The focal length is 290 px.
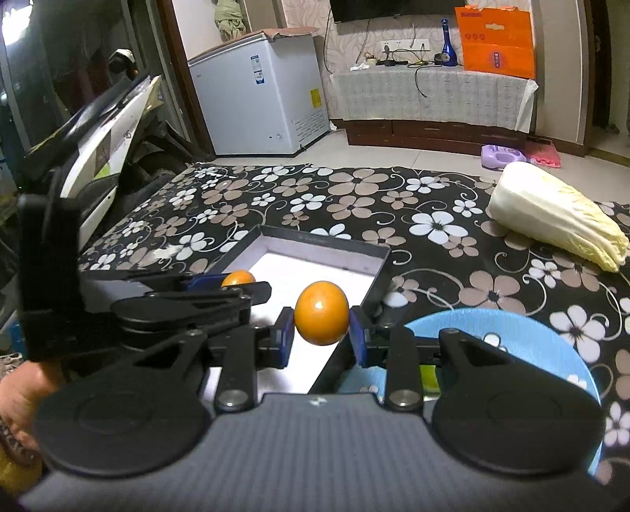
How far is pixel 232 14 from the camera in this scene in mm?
1812

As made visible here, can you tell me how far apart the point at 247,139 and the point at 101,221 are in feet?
4.266

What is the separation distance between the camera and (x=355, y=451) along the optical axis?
0.042m

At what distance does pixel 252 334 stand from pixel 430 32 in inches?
83.00

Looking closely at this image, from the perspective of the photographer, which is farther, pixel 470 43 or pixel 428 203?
pixel 470 43

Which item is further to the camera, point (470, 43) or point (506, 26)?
point (470, 43)

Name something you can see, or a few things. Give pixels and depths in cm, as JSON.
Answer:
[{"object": "blue bowl", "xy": [524, 335], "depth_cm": 18.6}]

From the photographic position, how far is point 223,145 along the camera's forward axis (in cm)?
215.5

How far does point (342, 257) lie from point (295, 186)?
25.2cm

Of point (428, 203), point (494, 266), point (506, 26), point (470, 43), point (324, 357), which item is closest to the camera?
point (324, 357)

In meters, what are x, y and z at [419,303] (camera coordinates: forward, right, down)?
(0.272, 0.097, 0.060)

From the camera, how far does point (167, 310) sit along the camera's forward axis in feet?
0.439

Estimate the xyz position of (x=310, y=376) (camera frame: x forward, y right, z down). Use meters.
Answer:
(0.229, -0.008, 0.113)

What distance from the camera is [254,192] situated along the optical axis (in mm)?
541

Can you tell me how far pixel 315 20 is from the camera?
1.747 m

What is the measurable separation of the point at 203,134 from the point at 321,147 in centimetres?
99.3

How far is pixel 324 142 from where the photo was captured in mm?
2067

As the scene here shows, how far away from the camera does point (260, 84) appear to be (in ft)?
5.409
